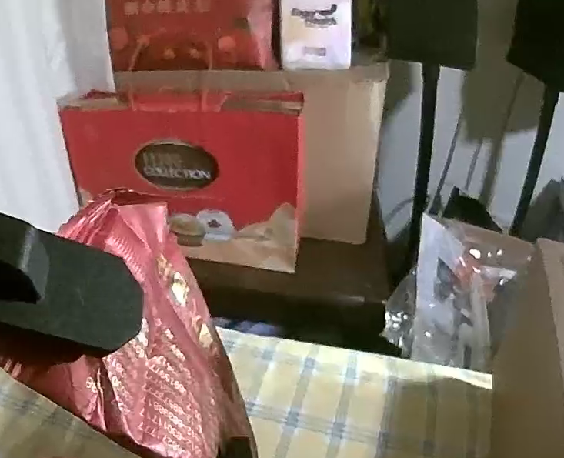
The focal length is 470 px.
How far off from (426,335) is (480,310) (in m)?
0.127

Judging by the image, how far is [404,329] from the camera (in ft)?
1.595

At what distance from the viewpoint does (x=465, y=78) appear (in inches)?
35.38

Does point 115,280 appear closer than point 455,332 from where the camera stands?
Yes

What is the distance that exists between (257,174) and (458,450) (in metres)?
0.414

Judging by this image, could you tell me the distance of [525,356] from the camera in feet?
0.773

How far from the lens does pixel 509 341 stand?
27.9 cm

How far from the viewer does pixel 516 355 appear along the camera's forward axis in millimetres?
257

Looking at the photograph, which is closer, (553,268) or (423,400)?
(553,268)

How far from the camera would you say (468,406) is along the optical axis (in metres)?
0.285

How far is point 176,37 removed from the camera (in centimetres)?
58.5

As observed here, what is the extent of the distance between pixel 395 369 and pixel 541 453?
0.150 m

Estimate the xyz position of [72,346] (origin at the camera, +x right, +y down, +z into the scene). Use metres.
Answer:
(-0.034, 0.019, 0.071)

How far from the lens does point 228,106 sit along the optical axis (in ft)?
1.840

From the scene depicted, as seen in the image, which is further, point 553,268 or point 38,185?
point 38,185

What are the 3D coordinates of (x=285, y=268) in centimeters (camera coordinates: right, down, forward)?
(0.5, 5.5, 67.0)

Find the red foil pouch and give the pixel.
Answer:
(161, 367)

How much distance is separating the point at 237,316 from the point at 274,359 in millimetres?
416
